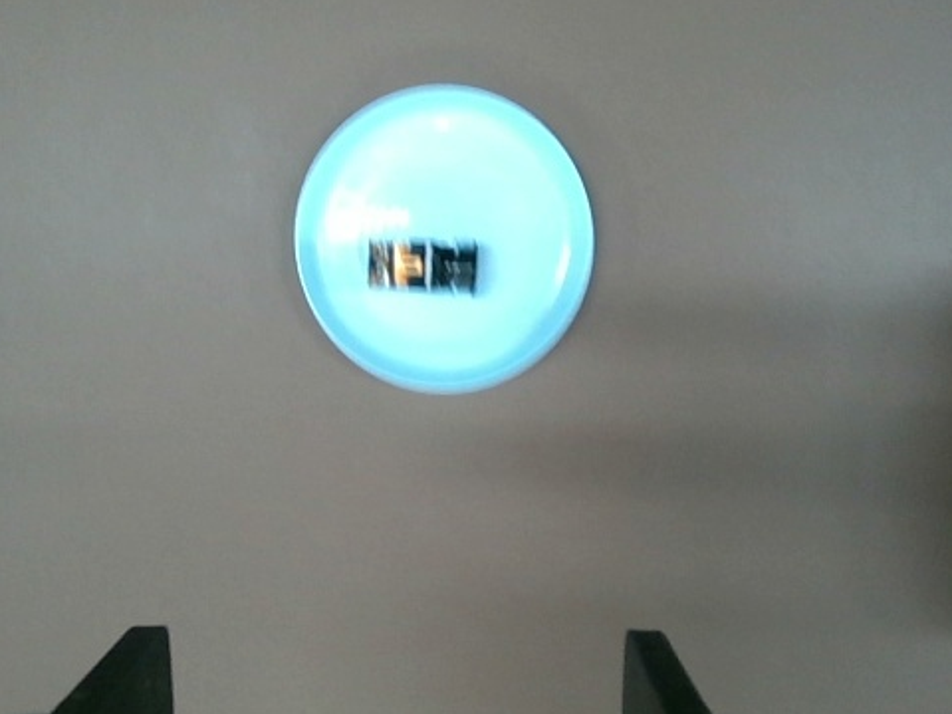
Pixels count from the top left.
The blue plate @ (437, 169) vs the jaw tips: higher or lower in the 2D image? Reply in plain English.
The blue plate @ (437, 169) is higher in the 2D image.
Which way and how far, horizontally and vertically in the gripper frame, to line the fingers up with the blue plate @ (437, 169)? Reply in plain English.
Go 0.4 cm to the right and 16.7 cm up.
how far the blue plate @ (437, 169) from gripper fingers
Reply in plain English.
37.5 cm in a straight line.
